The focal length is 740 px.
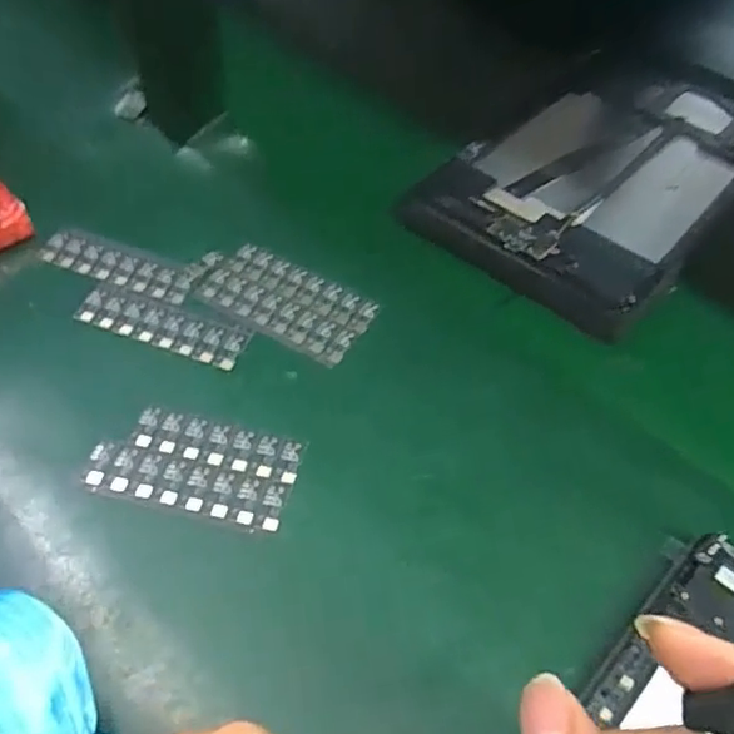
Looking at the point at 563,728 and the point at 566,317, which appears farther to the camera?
the point at 566,317

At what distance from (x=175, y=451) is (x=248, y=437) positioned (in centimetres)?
3.4

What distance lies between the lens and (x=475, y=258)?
0.447 metres

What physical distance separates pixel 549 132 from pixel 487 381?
203 millimetres

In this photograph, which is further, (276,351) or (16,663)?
(276,351)

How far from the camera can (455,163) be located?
0.472 metres

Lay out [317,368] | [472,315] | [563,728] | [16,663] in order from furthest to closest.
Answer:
1. [472,315]
2. [317,368]
3. [16,663]
4. [563,728]

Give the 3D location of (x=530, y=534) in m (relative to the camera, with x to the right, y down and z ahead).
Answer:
(0.076, 0.078, 0.346)

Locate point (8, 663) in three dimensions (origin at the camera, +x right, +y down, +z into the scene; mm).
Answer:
(-111, 91, 229)

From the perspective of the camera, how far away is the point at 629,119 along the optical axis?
503 mm

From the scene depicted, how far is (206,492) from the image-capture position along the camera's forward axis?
0.337 meters

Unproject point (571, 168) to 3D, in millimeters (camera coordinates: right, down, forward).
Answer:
(131, -127, 474)

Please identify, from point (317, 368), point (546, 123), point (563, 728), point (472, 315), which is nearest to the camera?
point (563, 728)

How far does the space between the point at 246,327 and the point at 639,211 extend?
24.7 centimetres

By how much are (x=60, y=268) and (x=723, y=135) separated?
439 mm

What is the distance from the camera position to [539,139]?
0.494 metres

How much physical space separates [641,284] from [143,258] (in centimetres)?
28.0

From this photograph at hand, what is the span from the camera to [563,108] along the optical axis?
20.14 inches

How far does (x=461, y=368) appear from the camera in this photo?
39.8 cm

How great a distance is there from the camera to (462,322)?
1.380 ft

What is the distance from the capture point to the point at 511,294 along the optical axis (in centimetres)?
43.9

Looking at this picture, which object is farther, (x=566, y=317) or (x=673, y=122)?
(x=673, y=122)

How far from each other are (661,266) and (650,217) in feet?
0.135
